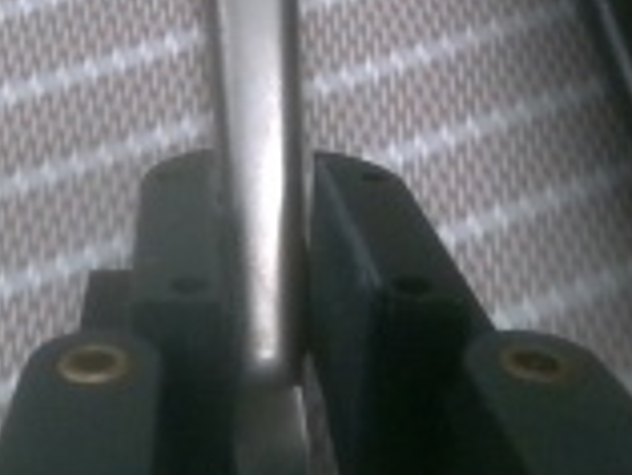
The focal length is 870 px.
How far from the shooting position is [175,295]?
0.07m

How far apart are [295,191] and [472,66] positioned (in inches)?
1.64

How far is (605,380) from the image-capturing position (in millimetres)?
72

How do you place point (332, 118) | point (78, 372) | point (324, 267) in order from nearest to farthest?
point (78, 372), point (324, 267), point (332, 118)

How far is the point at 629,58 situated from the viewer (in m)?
0.10

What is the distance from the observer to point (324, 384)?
9.0 centimetres

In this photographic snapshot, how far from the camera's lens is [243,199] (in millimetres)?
97

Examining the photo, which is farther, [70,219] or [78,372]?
[70,219]

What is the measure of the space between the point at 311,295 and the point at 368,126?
0.04 metres

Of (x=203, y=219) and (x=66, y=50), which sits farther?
(x=66, y=50)

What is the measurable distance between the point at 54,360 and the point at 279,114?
0.147ft

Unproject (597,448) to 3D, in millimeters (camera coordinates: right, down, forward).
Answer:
(19, 14, 64)

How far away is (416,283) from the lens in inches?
3.05

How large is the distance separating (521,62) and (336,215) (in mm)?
53

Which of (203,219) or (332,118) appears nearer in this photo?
(203,219)

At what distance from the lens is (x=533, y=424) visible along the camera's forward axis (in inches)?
2.60

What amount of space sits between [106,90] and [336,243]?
0.153 ft

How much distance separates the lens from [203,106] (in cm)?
10.9

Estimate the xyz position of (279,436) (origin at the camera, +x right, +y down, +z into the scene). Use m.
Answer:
(-0.004, 0.020, 0.091)

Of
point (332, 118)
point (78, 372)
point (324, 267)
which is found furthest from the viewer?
point (332, 118)

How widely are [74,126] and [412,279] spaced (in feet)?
0.19

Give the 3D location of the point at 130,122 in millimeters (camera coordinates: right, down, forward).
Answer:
(-25, -16, 115)

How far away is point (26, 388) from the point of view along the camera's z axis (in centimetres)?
6.4
